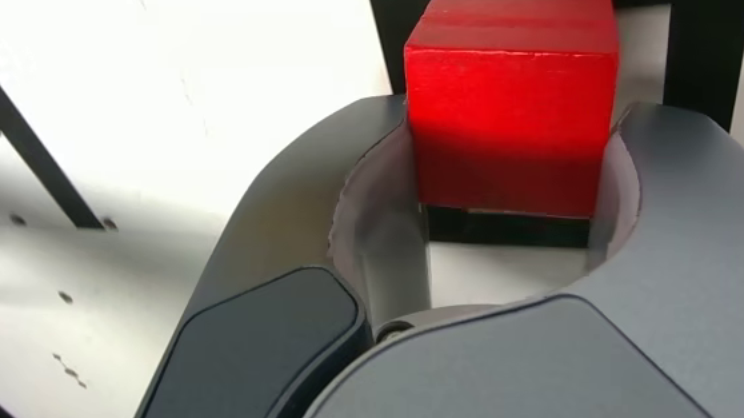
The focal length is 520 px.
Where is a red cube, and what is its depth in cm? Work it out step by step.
Pixel: (512, 60)
Edges: (408, 99), (612, 99)
Size in the image = 612 - 408 = 204 px
Physical size ≈ 3.9 cm
Depth = focal length · physical size / size in the image = 520 · 3.9 / 204 = 9.9 cm
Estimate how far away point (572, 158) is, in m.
0.104
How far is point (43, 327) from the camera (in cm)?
35.3
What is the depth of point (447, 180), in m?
0.114
